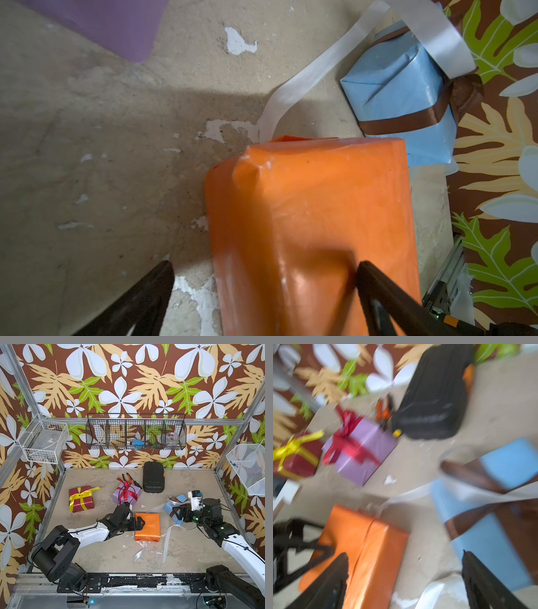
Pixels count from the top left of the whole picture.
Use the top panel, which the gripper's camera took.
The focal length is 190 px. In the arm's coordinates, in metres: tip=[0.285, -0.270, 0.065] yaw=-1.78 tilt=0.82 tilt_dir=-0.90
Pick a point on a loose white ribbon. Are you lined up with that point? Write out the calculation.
Loose white ribbon: pixel (314, 70)
Going straight down, the gripper lands at: (267, 272)
Gap right in the picture ≈ 0.095 m
Gap up in the picture ≈ 0.163 m
Picture right, in the arm's axes = (cos(yaw), sin(yaw)) = (cos(-1.78), sin(-1.78)) = (-0.208, -0.978)
Picture up, in the arm's axes = (-sin(yaw), cos(yaw)) = (0.978, -0.208)
Move = gap right × picture right + gap up × picture up = 0.095 × (-0.208, -0.978) + 0.163 × (0.978, -0.208) = (0.140, -0.127) m
Goal = tip + move = (0.285, -0.270) + (0.140, -0.127) = (0.425, -0.397) m
Distance to move = √(0.140² + (-0.127)²) = 0.189 m
Lined up (within 0.02 m)? 0.189 ≥ 0.02, so no
